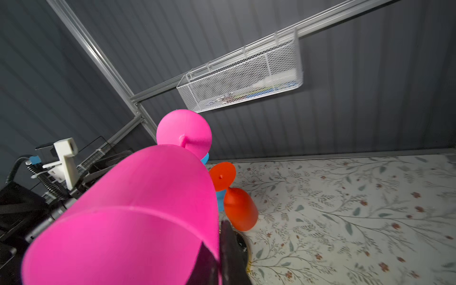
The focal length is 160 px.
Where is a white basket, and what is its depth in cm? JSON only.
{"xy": [268, 73], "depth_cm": 44.9}
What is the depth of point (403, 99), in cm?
45.9
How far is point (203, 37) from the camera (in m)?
0.547
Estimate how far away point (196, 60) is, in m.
0.612
